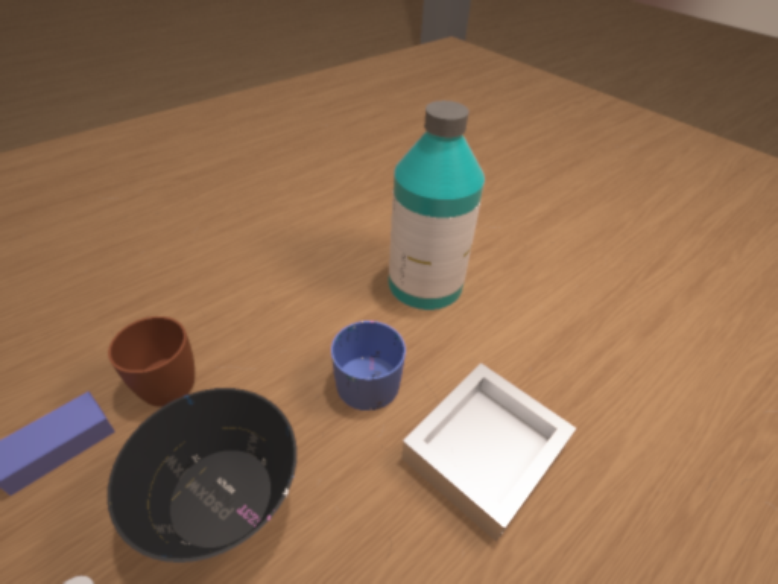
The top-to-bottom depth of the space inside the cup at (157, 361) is 42 mm.
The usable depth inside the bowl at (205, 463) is 42 mm.
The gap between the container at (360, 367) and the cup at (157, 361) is 98 mm.
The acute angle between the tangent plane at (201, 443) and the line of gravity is 24 degrees.
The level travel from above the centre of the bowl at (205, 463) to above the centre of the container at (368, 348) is 125 mm.
